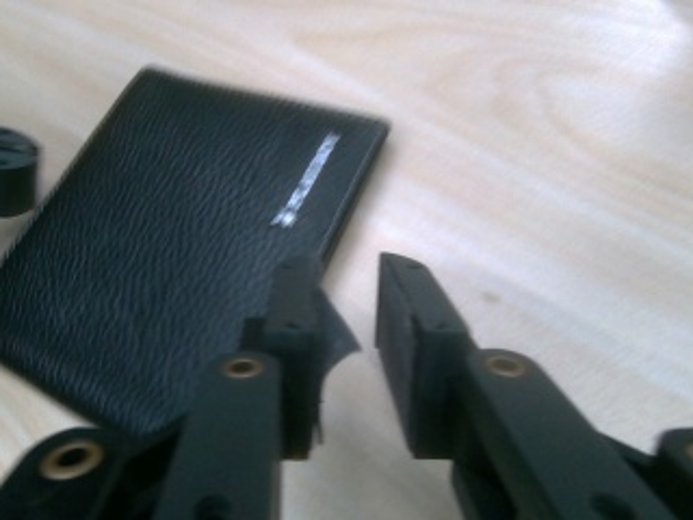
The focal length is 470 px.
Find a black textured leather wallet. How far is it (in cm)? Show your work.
Location: (208, 189)
Endpoints: (61, 399), (280, 100)
Span in the image = √((280 - 61)² + (399 - 100)²) = 371 px
True span ≈ 11.5 cm
Depth = focal length · true span / span in the image = 470 · 11.5 / 371 = 14.6 cm
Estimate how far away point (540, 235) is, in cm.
12.4
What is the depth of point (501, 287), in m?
0.121
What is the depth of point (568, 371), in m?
0.110
